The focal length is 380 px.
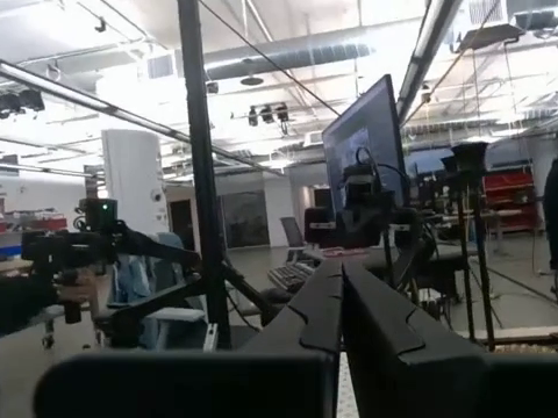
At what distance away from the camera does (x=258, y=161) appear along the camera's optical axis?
5421 millimetres

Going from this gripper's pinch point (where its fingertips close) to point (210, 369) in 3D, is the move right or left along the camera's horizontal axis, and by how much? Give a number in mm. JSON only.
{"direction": "left", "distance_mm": 24}

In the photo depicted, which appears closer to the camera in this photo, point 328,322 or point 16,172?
point 328,322

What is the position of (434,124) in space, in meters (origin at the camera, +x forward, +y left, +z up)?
(5.137, -2.175, 1.178)

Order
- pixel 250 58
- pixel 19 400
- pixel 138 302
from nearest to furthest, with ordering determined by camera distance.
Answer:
pixel 138 302, pixel 19 400, pixel 250 58

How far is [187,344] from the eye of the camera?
1.771 m

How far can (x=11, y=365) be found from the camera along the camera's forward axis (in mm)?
3895

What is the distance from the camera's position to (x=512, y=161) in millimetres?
5027

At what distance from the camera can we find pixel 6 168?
5095 millimetres

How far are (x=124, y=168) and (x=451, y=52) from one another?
12.542 ft

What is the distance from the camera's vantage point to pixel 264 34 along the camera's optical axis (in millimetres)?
3808

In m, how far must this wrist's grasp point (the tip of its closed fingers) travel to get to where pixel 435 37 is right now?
3.697

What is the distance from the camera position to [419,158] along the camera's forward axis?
16.971 feet

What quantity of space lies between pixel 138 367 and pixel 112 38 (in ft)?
13.355

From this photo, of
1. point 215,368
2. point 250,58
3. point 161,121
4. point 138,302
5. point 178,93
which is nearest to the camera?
point 215,368

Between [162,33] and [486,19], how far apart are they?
2.906 m

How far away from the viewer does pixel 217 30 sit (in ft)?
11.958

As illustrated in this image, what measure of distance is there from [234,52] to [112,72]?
1.256m

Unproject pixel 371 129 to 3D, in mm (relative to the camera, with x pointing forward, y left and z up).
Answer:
(1185, -296, 253)

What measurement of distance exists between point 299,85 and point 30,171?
379.2 cm

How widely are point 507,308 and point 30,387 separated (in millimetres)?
4433

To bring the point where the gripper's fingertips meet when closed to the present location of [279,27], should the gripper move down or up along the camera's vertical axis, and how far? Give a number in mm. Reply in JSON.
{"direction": "up", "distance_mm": 1812}

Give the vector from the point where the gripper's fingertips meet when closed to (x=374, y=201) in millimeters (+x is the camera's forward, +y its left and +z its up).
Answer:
(513, -143, 32)

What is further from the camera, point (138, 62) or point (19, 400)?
point (138, 62)

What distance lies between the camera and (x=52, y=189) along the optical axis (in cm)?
538.7

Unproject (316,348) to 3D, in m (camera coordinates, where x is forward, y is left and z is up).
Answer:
(0.058, -0.006, -0.022)

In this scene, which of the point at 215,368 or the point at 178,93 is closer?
the point at 215,368
